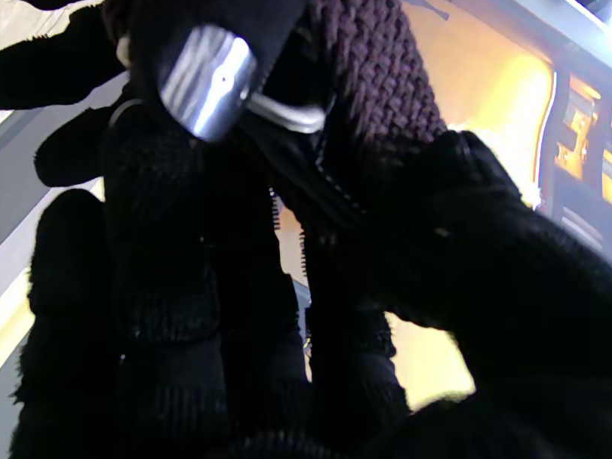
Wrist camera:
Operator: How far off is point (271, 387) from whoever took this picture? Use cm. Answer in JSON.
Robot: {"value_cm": 9.5}
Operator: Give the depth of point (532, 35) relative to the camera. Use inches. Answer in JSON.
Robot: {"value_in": 35.2}
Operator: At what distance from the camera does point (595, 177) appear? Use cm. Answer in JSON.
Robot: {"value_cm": 78.9}
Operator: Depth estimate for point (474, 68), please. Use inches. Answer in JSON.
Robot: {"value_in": 30.4}
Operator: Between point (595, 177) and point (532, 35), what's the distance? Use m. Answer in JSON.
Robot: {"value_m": 0.323}
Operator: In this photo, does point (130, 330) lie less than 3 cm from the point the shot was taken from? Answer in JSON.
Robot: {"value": false}
